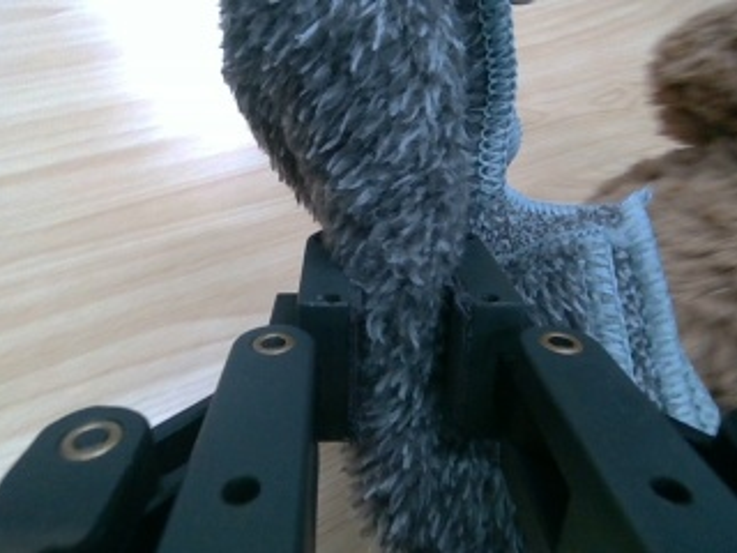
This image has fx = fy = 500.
Give me the range from the camera to the spot at pixel x=415, y=273. Use centimetres.
Maybe 8.9 centimetres.
between the spot at pixel x=14, y=268 and the spot at pixel x=450, y=31 which is further from camera
Probably the spot at pixel x=14, y=268.
Depth reading at the spot at pixel x=424, y=109 in centimetres?
I'd say 8.8 centimetres.
At what distance from the camera does the spot at pixel x=514, y=487 appear in centimetres?
About 7.7 centimetres from the camera.
Let me know whether the spot at pixel x=77, y=531 is farther from the camera than 8.4 centimetres. Reply YES or NO.
NO
Let me know the depth of the spot at pixel x=719, y=473. Use centimetres.
Maybe 6.2 centimetres.
